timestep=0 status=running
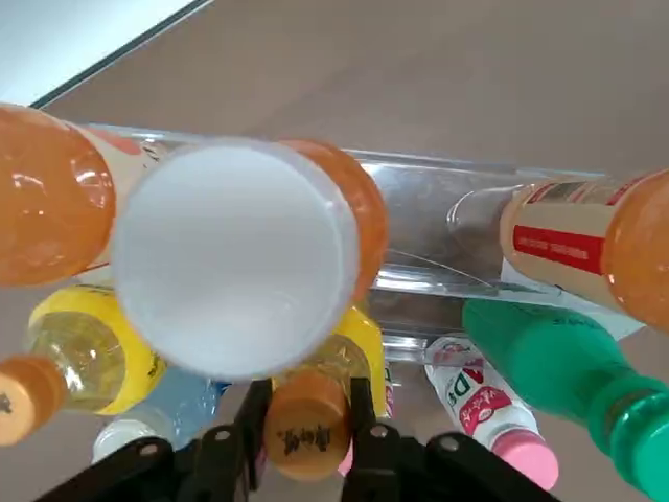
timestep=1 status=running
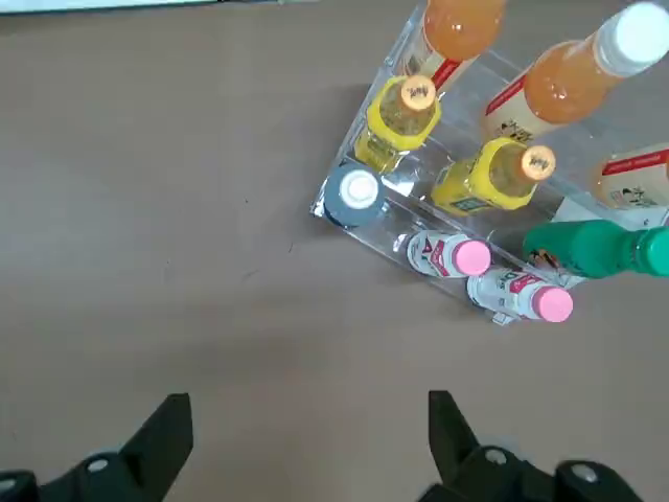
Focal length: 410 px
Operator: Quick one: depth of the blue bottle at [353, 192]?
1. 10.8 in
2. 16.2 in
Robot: 2.
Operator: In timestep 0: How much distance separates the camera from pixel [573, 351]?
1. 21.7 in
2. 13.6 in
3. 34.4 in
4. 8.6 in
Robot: 4.
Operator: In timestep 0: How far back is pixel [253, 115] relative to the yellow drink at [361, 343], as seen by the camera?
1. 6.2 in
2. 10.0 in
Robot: 2.
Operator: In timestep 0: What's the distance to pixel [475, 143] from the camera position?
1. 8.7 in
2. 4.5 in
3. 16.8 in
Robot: 3.
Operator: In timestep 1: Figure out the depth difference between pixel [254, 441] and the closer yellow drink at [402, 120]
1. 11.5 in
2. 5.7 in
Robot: 1.
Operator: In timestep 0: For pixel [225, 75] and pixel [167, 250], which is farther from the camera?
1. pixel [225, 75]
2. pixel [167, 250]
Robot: 1.
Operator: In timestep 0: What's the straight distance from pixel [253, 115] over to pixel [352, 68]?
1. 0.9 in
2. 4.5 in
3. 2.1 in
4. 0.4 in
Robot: 2.
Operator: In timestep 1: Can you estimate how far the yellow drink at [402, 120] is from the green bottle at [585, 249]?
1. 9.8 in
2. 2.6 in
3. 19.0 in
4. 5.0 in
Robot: 1.
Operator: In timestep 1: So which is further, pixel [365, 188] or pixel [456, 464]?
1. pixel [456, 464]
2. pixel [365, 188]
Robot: 2.
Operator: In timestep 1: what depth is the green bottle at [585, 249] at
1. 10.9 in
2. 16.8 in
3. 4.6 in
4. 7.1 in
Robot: 2.
